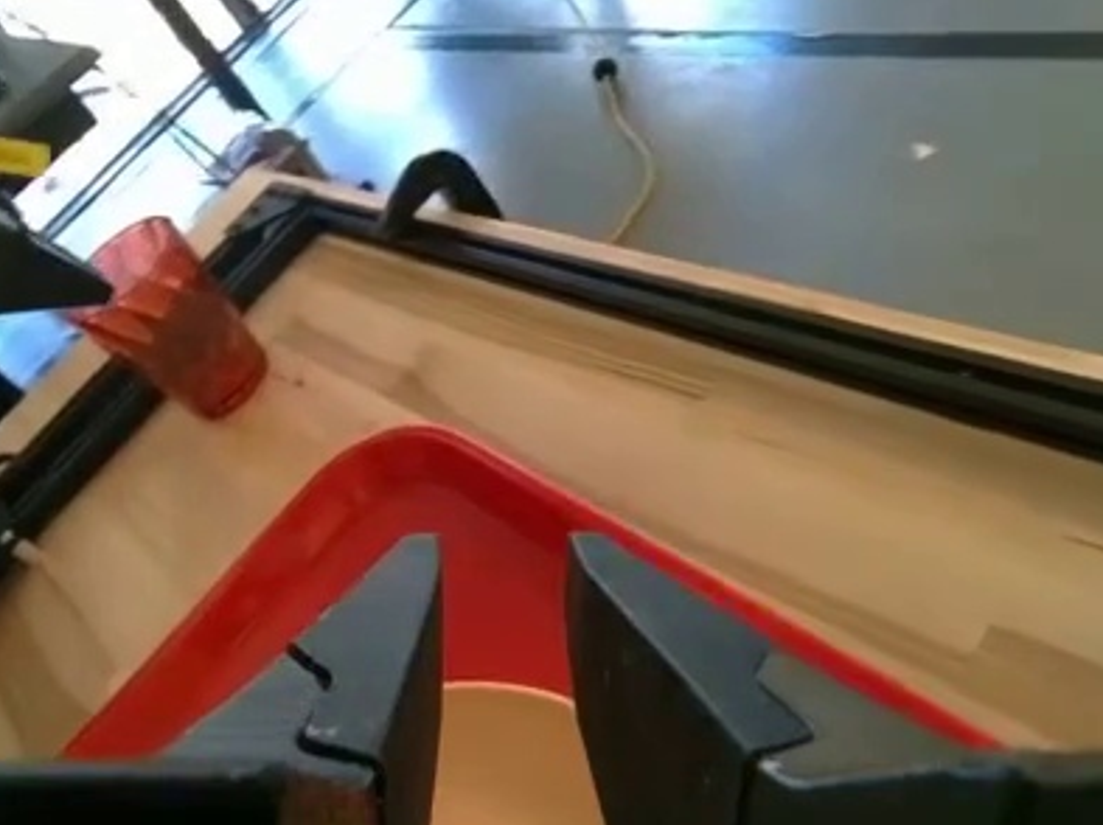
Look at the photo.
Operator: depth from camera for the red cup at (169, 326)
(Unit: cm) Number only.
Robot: 56.1
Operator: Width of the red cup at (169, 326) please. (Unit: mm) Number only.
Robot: 71
